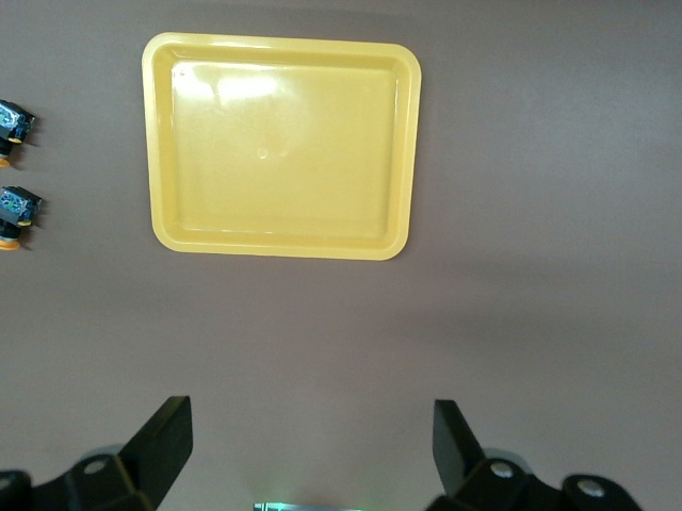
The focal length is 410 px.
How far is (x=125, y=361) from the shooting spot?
61.2 cm

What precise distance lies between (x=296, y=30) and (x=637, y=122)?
1.496 ft

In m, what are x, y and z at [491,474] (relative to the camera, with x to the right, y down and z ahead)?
(0.037, 0.054, 0.102)

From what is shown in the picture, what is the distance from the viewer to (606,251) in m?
0.576

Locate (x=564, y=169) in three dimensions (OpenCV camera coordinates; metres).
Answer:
(0.295, -0.117, 0.548)

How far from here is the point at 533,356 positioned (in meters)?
0.614

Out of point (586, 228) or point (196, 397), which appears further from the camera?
point (196, 397)

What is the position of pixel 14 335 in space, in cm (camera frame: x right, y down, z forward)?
(-48.4, 11.6, 60.1)

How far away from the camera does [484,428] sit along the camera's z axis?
2.111 feet

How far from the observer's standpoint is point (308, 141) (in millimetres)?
538

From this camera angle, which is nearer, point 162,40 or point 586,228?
point 162,40

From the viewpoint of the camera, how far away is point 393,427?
64.2 cm

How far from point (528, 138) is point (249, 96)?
1.199 ft

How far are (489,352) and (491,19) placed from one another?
1.478ft

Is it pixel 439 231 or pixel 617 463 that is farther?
pixel 617 463

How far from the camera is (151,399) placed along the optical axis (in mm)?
628

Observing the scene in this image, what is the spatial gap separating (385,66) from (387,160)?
0.115 m

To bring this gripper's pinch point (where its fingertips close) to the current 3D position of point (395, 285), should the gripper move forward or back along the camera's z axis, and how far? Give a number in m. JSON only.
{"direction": "forward", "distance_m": 0.422}

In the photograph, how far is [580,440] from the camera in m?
0.650

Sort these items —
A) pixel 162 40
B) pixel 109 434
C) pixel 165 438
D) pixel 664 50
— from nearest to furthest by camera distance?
pixel 165 438
pixel 162 40
pixel 664 50
pixel 109 434

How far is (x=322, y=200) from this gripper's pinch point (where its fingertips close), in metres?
0.417

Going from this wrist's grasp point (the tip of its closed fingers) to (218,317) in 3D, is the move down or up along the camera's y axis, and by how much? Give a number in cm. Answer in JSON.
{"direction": "down", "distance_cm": 2.8}

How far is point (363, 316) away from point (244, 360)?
190 millimetres

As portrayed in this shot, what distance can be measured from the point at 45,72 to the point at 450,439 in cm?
63.6

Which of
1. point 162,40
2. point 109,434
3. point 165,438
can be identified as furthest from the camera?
point 109,434

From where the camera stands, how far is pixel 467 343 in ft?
1.994

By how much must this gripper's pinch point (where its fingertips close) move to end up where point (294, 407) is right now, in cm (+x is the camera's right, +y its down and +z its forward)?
(-6.5, 17.1, 46.8)
